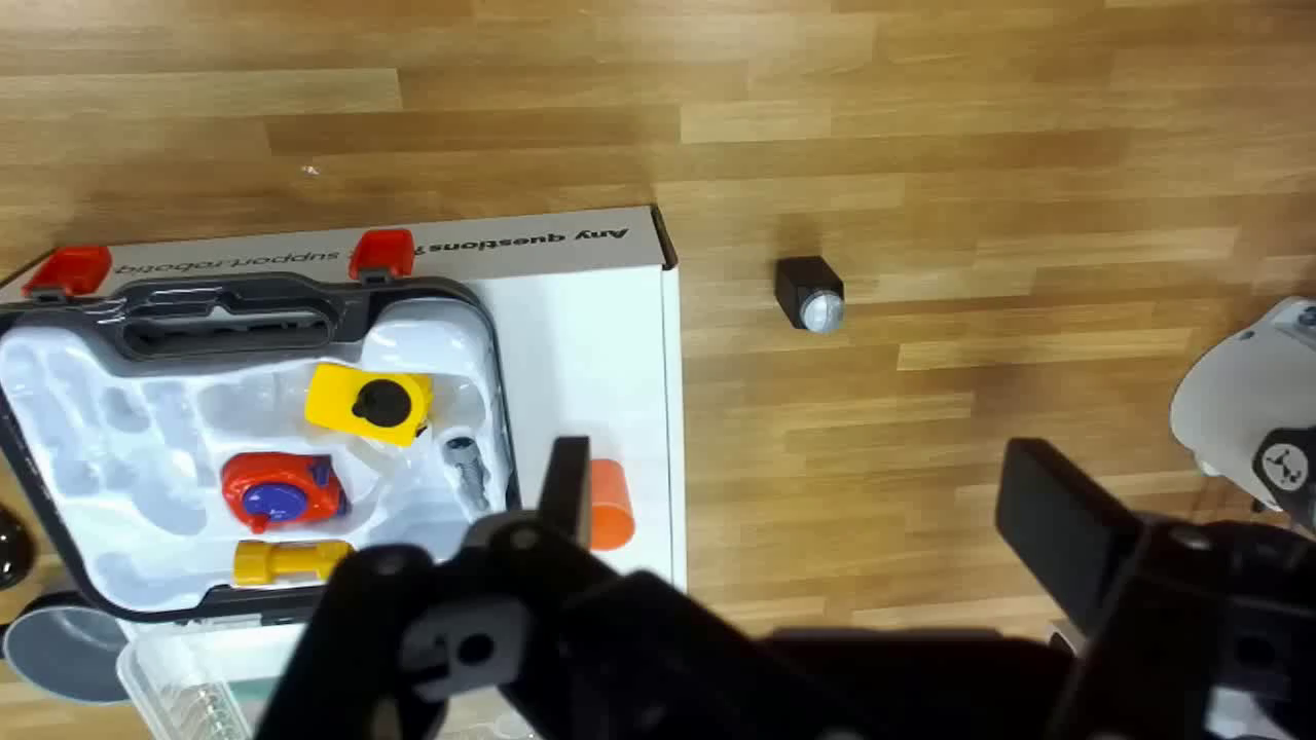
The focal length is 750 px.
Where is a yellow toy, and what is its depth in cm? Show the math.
Location: (372, 404)
Opposite edges: (360, 436), (375, 373)
Apparent span = √((375 - 360)² + (436 - 373)²) = 65 px
Real span ≈ 3.7 cm
Depth = focal length × real span / apparent span = 750 × 3.7 / 65 = 42.7 cm
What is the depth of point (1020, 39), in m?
0.51
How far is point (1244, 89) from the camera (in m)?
0.54
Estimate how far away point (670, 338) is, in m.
0.48
